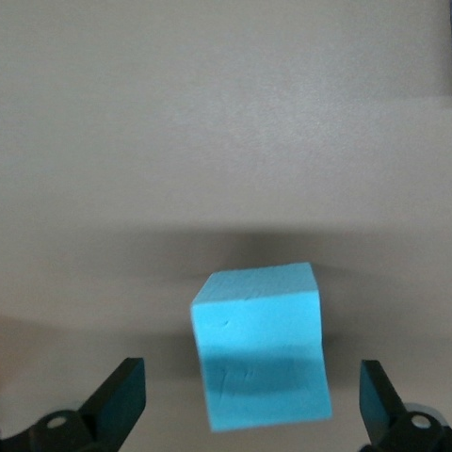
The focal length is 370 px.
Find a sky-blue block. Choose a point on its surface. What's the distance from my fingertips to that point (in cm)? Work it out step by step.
Where the fingertips would meet: at (254, 368), depth: about 16.4 cm
Sky-blue block: at (256, 315), depth: about 16.2 cm
Forward = object depth - fingertip depth = 16.2 - 16.4 = -0.2 cm
Right of the fingertips: about 0.1 cm
Down from the fingertips: about -2.4 cm
Total distance = sqrt(forward^2 + right^2 + down^2) = sqrt((-0.2)^2 + 0.1^2 + (-2.4)^2) = 2.4 cm
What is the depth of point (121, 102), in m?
0.20
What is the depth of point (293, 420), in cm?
16.8
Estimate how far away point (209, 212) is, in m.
0.21
